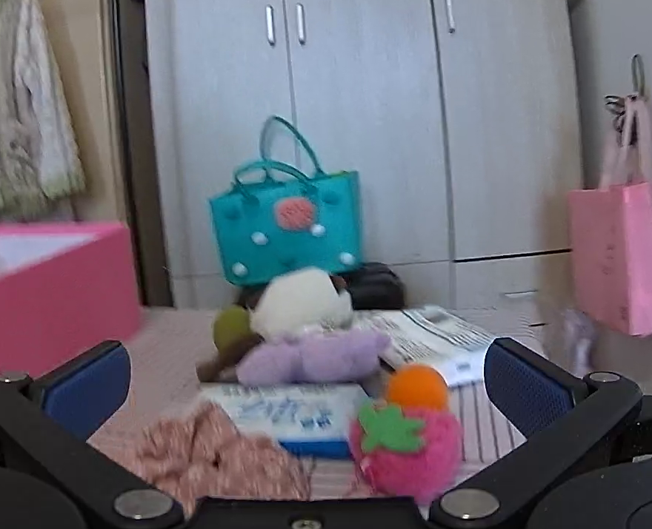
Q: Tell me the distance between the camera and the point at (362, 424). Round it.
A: 1 ft
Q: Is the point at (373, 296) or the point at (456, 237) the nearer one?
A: the point at (373, 296)
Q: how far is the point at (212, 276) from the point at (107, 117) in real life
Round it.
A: 2 ft
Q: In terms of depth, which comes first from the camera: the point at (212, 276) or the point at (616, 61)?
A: the point at (616, 61)
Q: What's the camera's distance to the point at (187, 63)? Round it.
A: 4 ft
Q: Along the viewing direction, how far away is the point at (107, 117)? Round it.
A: 5 ft
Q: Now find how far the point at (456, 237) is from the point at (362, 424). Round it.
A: 4 ft
